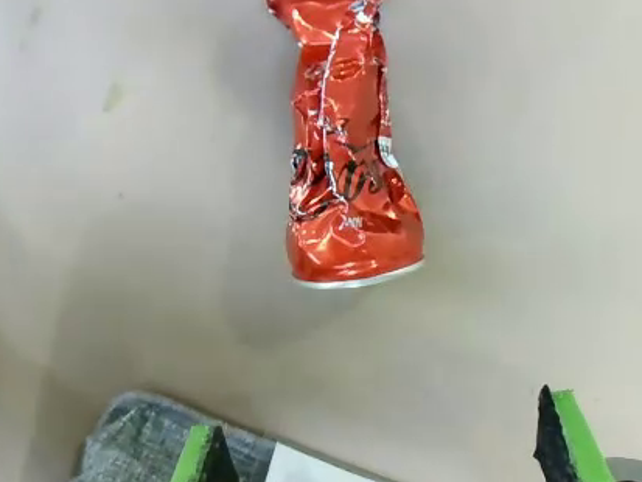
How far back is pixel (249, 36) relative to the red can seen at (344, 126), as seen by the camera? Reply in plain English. The range offset of pixel (249, 36) beyond the red can seen at (344, 126) is 0.035 m.
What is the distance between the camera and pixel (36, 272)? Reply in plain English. From the lens, pixel (36, 272) is about 0.240 m away.
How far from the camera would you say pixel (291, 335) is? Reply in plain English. The distance from the camera to pixel (291, 335) is 0.245 m.
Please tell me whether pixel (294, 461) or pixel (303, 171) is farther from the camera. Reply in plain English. Depth comparison of pixel (294, 461) and pixel (303, 171): the farther is pixel (294, 461).
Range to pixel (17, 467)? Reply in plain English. Pixel (17, 467) has a depth from the camera of 0.256 m.
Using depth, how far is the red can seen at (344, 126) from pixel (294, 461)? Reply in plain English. The distance from the red can seen at (344, 126) to pixel (294, 461) is 0.149 m.
